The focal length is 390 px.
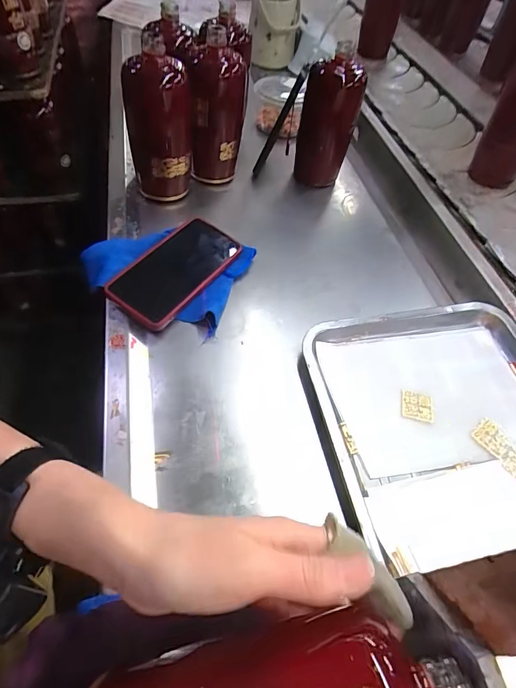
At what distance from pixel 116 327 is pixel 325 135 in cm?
47.6

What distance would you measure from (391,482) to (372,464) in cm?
2.2

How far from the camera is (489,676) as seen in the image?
0.186 metres

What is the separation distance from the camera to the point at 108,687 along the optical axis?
0.682 ft

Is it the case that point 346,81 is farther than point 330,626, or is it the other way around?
point 346,81

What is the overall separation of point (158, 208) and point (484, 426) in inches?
20.26

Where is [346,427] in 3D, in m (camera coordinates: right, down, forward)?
(0.088, 0.083, 0.393)

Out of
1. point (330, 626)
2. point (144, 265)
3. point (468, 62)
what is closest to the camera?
point (330, 626)

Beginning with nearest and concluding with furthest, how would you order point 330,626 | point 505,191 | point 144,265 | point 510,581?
1. point 510,581
2. point 330,626
3. point 144,265
4. point 505,191

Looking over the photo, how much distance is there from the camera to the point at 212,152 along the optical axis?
63.9 cm

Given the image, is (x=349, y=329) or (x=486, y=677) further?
(x=349, y=329)

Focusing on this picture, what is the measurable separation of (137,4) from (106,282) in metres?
1.067

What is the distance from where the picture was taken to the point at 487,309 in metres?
0.475

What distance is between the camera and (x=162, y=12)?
56.3 centimetres

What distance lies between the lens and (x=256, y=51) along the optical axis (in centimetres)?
94.8

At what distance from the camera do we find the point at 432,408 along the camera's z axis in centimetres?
41.4

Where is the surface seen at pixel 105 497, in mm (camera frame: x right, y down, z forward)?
(-83, 83, 214)

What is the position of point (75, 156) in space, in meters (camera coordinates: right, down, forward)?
(-0.377, -0.387, 0.815)

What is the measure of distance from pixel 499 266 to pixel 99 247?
525 millimetres

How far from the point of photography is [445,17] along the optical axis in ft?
3.647

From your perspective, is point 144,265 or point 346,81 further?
point 346,81

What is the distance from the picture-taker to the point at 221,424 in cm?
38.1

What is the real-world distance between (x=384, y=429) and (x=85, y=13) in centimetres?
143.5
